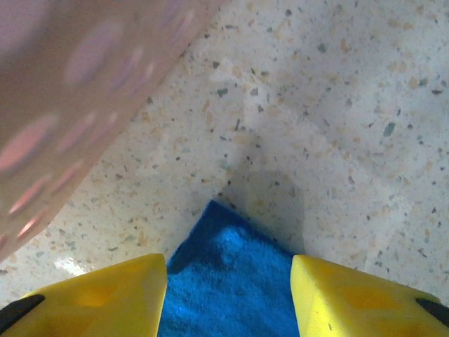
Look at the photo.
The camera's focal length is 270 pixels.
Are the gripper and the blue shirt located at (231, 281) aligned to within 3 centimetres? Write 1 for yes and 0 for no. 1
